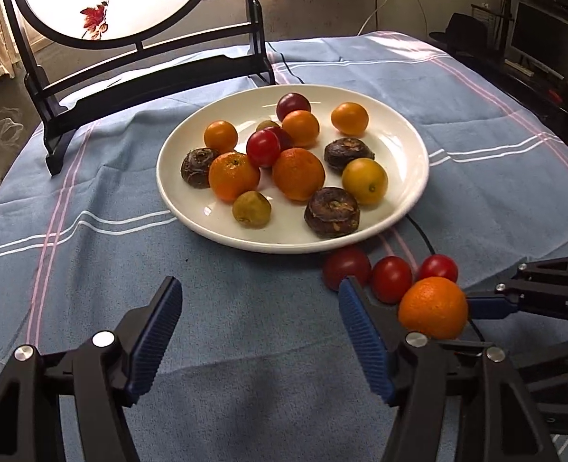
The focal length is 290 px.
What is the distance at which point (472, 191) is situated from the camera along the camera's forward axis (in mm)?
248

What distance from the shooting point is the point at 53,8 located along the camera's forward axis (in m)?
0.20

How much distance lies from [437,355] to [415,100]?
411 mm

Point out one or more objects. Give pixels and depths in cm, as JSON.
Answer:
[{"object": "blue striped cloth", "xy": [244, 372], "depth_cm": 16.1}, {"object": "white plate", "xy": [411, 162], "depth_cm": 24.6}, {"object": "framed screen", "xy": [149, 87], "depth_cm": 35.3}]

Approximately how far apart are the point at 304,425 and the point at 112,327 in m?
0.15

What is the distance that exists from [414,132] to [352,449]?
269mm

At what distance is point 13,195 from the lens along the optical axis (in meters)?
0.27

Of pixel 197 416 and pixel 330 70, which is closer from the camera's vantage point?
pixel 197 416

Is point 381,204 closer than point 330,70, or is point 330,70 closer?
point 381,204

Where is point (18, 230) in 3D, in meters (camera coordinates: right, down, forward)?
(-0.306, 0.006, 0.235)

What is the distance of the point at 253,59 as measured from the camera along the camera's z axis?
38.0cm

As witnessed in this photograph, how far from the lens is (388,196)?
0.24 metres

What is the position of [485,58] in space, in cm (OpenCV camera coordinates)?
(83.2, -65.6, 80.6)

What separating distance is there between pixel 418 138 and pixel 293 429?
260 millimetres

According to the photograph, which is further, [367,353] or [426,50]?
[426,50]

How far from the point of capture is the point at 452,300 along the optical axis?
14.5cm

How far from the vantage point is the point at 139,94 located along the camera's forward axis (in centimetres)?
35.2

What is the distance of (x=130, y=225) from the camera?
0.797ft
